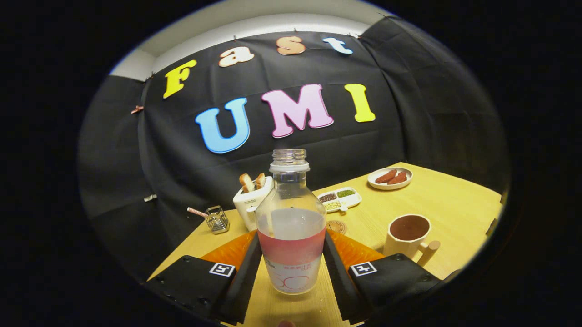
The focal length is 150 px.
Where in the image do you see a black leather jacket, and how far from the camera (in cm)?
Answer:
I'd need a view that shows the black leather jacket, and this one doesn't.
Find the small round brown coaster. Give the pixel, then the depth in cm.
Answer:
(336, 227), 39.1cm
